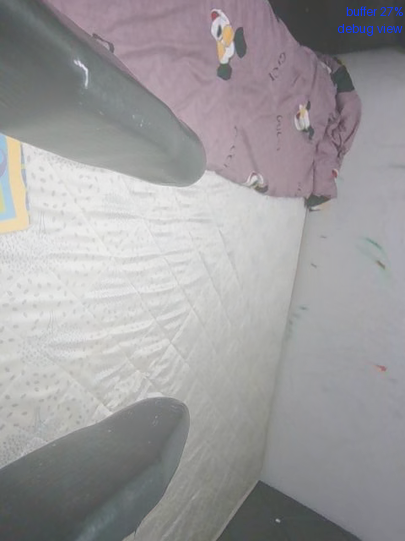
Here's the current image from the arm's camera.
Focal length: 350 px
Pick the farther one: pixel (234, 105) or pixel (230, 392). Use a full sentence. Of pixel (234, 105) and pixel (230, 392), the camera is farther from pixel (230, 392).
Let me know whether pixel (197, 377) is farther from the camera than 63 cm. Yes
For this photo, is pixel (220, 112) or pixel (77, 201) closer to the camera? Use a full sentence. In the depth comparison of pixel (220, 112) and pixel (77, 201), the closer one is pixel (77, 201).
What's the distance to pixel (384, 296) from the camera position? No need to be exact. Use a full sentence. In this image, the depth of pixel (384, 296) is roughly 125 cm.
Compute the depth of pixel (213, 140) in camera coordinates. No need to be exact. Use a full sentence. In camera coordinates, pixel (213, 140) has a depth of 70 cm.
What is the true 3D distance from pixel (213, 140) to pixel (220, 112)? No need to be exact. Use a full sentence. The estimated distance from pixel (220, 112) to pixel (213, 140) is 6 cm.
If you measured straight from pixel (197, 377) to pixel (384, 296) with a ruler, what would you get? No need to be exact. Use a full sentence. The real-world distance between pixel (197, 377) and pixel (384, 296) is approximately 78 cm.
